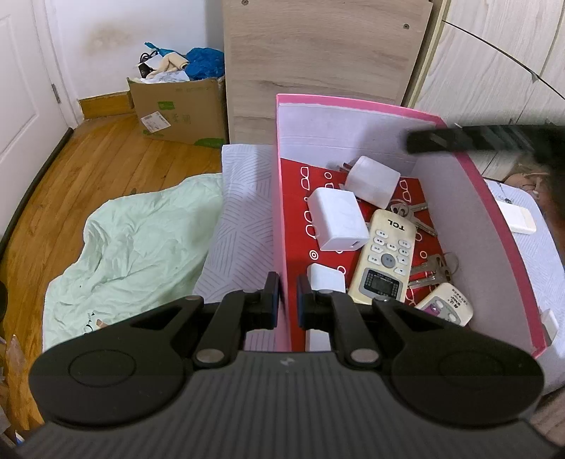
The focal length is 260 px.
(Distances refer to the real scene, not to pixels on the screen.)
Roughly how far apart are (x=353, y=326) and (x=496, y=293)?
0.662 feet

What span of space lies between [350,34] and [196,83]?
1.407ft

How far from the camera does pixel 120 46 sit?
0.732m

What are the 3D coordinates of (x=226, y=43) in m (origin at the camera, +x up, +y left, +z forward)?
(0.391, 0.129, 0.486)

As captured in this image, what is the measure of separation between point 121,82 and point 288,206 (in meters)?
1.097

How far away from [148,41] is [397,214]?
1.040 meters

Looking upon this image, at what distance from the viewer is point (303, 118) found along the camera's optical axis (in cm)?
27.1

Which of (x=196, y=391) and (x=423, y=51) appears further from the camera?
(x=423, y=51)

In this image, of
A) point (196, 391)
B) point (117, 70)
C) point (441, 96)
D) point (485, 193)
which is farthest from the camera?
point (117, 70)

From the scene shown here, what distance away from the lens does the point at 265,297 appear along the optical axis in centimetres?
10.0

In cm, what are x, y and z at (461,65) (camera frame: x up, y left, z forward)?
(35.9, -41.5, 43.7)

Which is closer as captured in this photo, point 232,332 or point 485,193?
point 232,332

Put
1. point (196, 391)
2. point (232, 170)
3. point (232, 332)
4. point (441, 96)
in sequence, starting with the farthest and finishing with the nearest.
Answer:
point (441, 96) → point (232, 170) → point (232, 332) → point (196, 391)

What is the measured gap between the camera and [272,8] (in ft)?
1.375

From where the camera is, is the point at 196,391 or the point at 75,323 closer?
the point at 196,391

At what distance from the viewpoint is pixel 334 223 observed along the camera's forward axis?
0.236 m

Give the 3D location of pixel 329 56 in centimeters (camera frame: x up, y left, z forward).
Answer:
(36.2, -10.1, 50.5)

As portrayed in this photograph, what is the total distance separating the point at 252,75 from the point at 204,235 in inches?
16.09

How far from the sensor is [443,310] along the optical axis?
0.692 ft

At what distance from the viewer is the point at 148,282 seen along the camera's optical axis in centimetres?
54.4

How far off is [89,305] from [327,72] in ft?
2.572

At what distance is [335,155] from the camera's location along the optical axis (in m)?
0.309

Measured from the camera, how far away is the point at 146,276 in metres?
0.550
